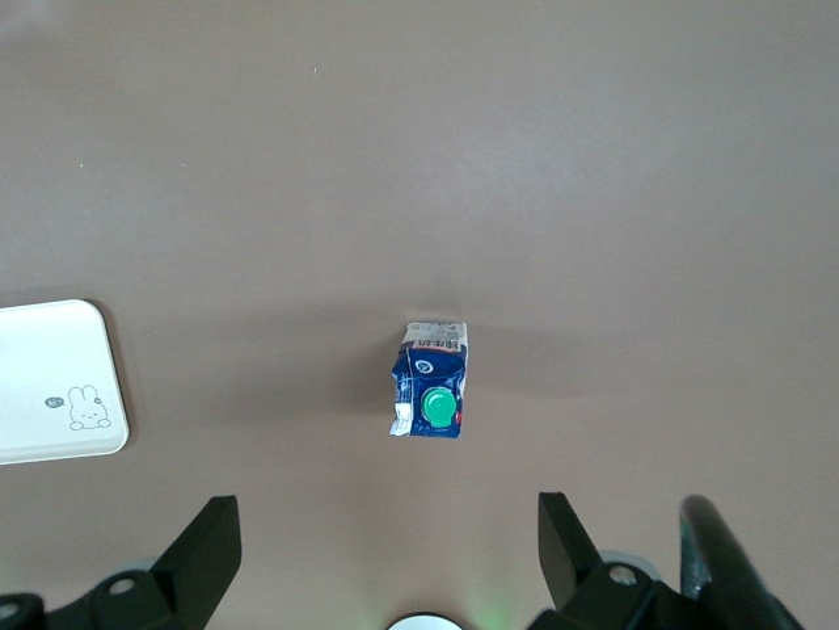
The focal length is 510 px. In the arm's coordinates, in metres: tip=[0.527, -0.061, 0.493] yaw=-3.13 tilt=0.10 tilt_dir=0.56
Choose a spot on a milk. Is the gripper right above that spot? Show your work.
Milk: at (430, 379)
Spot straight below the gripper: (443, 299)
Error right in the picture ≈ -0.006 m
Error up in the picture ≈ -0.051 m
Picture right, in the arm's axes = (cos(yaw), sin(yaw)) = (cos(-3.13), sin(-3.13)) = (-1.000, -0.012)
Picture up, in the arm's axes = (-sin(yaw), cos(yaw)) = (0.012, -1.000)
Move = error right · picture right + error up · picture up = -0.006 · (-1.000, -0.012) + (-0.051) · (0.012, -1.000) = (0.005, 0.051) m
Goal = tip + move = (0.527, -0.061) + (0.005, 0.051) = (0.532, -0.010) m
Length of the move = √(0.005² + 0.051²) = 0.051 m
Lined up (within 0.02 m)? 0.051 ≥ 0.02, so no
